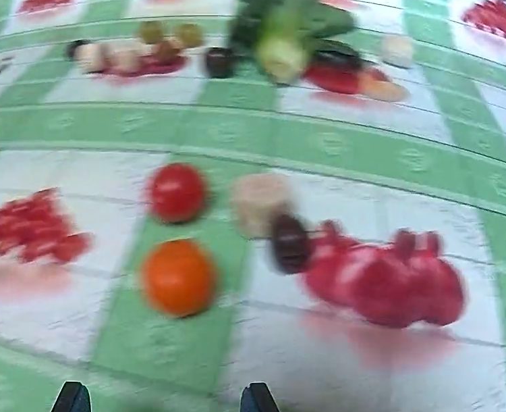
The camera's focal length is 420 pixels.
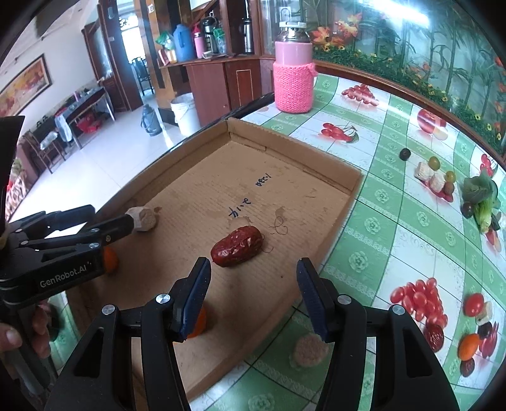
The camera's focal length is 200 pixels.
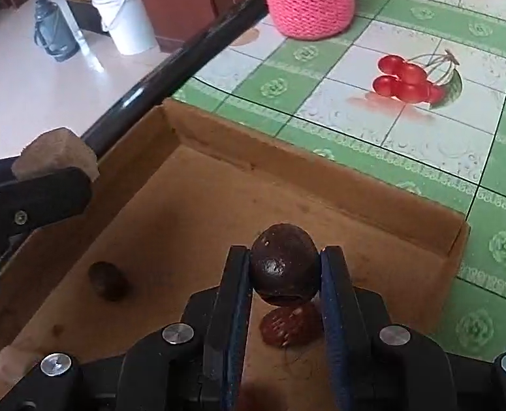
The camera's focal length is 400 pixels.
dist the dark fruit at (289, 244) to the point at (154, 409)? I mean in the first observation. 89 mm
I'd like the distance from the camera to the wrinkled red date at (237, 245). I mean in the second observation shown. 151 mm
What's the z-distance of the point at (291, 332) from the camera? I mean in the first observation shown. 170 mm
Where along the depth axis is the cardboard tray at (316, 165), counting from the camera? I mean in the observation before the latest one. 208 mm
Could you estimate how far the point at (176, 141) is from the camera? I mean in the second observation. 1701 mm
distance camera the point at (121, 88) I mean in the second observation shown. 2294 mm
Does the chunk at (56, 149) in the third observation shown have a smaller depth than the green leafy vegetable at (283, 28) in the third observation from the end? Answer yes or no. Yes
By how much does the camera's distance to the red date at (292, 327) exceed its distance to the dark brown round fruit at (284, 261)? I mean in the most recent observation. 64 mm
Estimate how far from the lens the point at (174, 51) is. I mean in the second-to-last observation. 1119 mm
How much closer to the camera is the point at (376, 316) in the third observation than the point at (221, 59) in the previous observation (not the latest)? 944 mm
